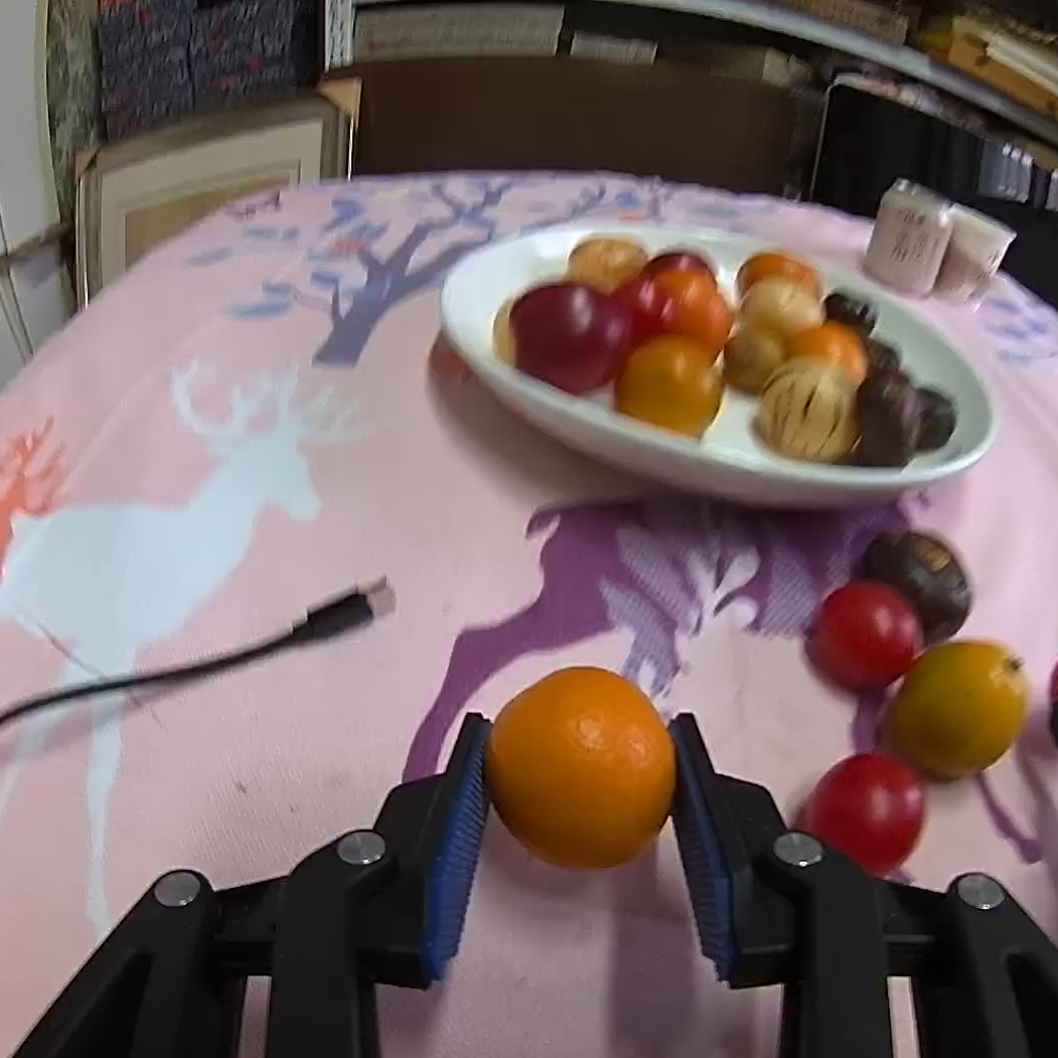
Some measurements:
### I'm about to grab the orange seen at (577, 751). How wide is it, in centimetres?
Roughly 3.3 centimetres

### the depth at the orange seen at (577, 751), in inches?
Roughly 3.8 inches

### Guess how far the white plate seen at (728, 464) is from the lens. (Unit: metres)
Roughly 0.168 metres

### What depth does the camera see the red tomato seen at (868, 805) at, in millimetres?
Roughly 118 millimetres

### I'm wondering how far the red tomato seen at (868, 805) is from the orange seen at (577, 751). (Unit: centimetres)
Roughly 7.0 centimetres

